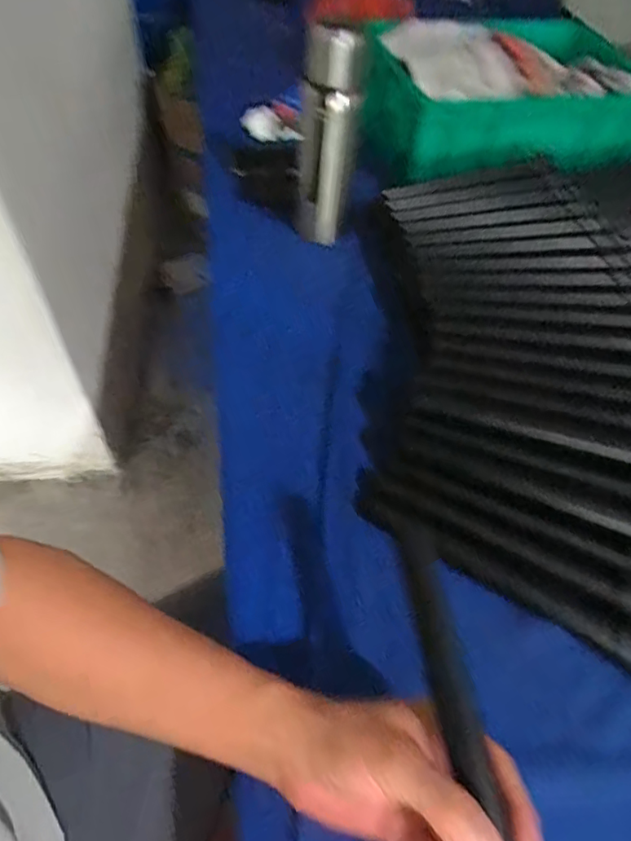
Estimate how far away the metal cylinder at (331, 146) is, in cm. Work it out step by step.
Edge pixels: (338, 24), (320, 244)
Actual size ≈ 27.4 cm
Apparent size = √((338 - 320)² + (244 - 24)²) = 221 px
Focal length ≈ 530 px
Depth = focal length · actual size / apparent size = 530 · 27.4 / 221 = 65.7 cm
